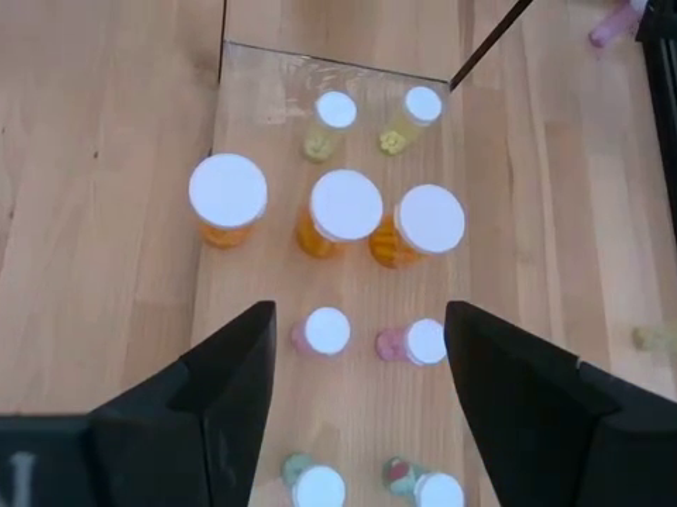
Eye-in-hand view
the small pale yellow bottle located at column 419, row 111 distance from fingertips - 9.7 inches
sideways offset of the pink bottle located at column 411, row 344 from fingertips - 1.9 inches right
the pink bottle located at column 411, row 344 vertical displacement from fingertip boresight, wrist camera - 3.5 inches down
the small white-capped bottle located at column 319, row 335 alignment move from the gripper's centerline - 0.2 inches left, 3.2 inches down
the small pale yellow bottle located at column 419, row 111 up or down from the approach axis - up
